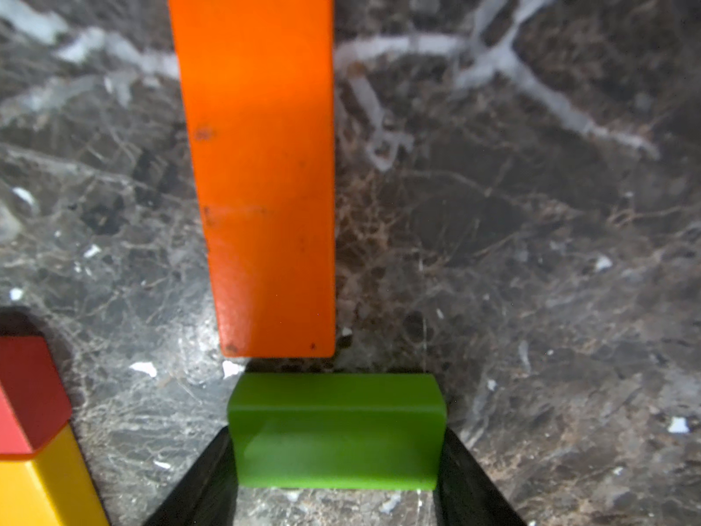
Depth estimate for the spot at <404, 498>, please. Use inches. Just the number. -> 4.4
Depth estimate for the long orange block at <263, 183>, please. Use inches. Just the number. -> 2.4
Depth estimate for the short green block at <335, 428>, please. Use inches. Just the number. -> 3.2
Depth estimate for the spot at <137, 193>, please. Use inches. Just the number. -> 2.9
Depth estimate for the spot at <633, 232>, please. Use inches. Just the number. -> 3.2
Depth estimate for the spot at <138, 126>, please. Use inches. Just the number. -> 2.7
